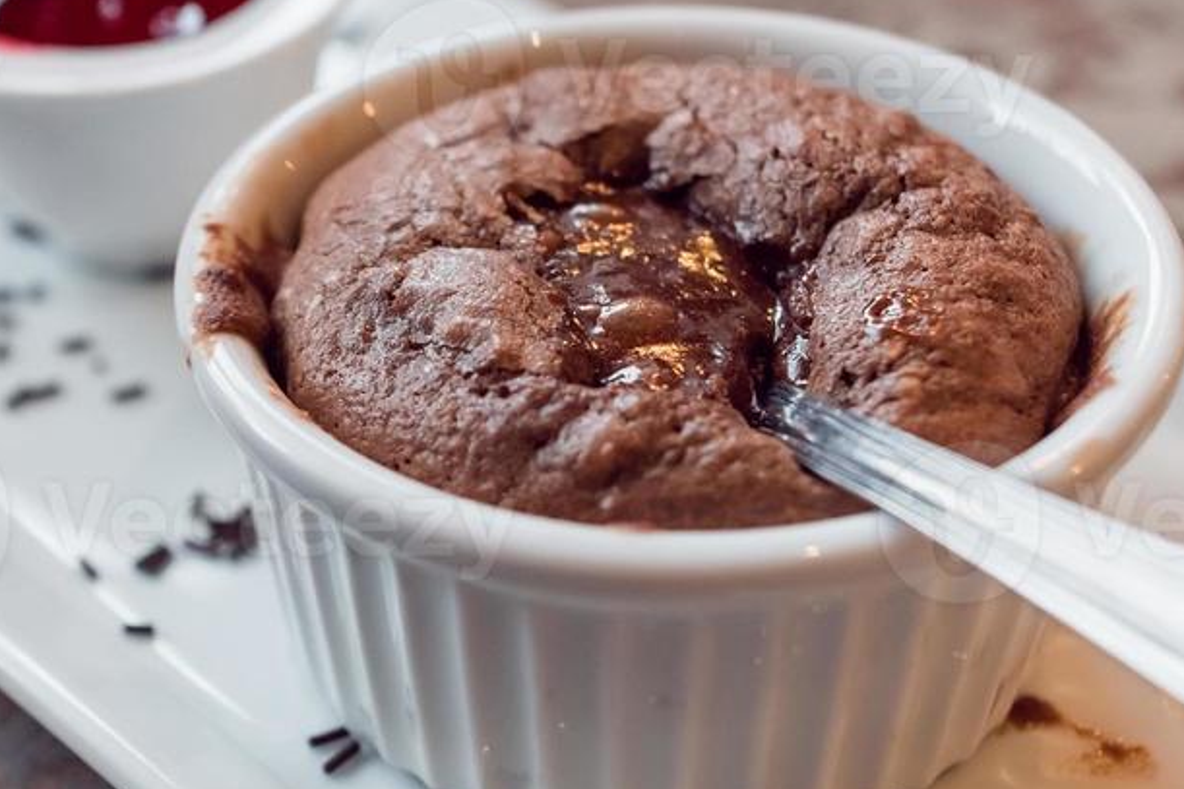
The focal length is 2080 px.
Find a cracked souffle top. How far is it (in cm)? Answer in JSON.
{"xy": [657, 293], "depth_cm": 20.7}
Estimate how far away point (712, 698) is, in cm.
19.1
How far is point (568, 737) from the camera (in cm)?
19.8
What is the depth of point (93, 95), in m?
0.278
